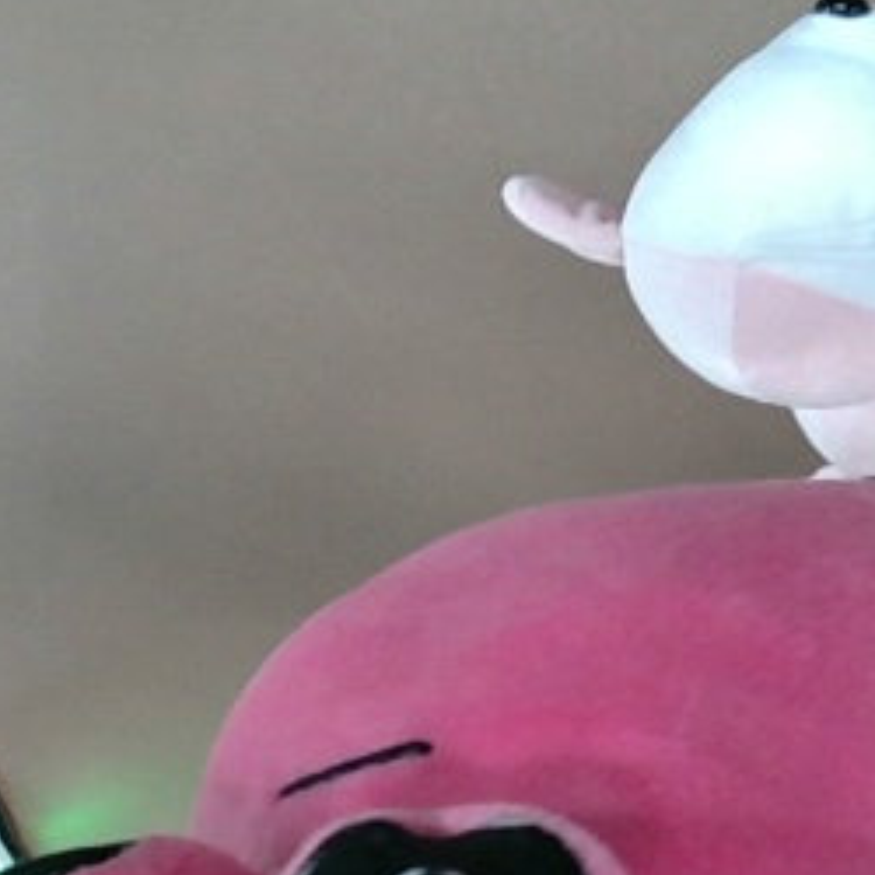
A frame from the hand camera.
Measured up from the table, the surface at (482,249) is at 0.0 inches.
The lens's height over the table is 20.0 inches.
